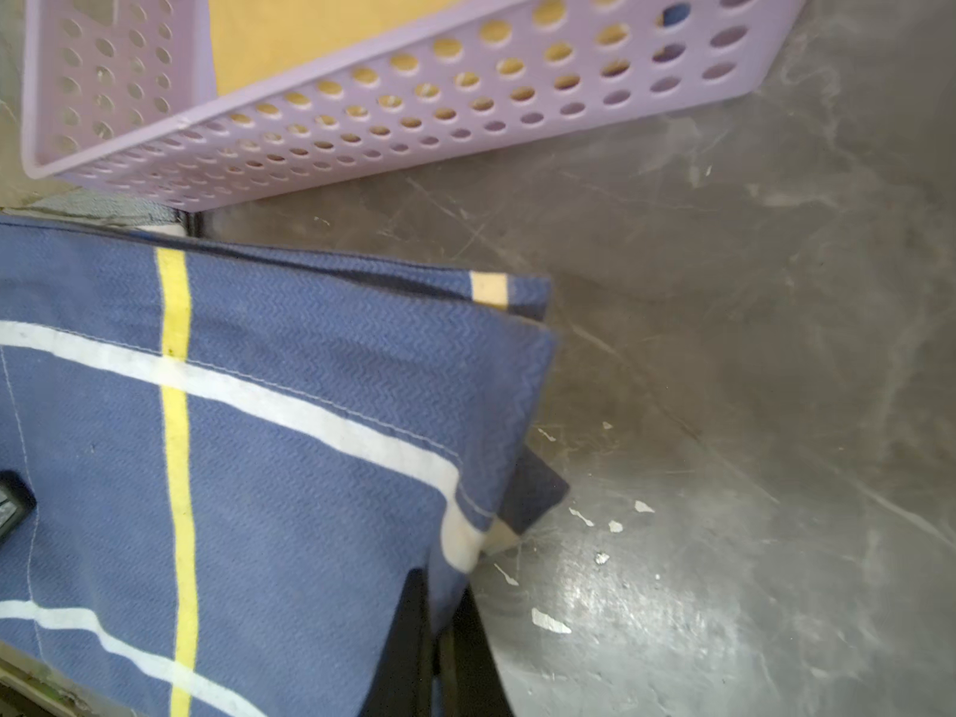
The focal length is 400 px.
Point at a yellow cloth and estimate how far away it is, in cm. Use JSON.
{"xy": [267, 36], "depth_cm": 22.8}
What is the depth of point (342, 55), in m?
0.12
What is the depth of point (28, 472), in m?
0.16
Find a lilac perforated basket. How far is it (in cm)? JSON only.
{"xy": [498, 73], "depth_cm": 13.2}
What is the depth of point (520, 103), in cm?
14.9
